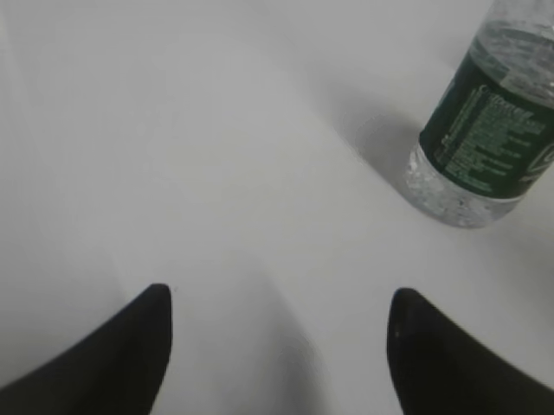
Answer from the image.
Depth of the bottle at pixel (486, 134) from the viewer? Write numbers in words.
one hundred sixty millimetres
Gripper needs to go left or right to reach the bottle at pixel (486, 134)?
right
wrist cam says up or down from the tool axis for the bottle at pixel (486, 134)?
up
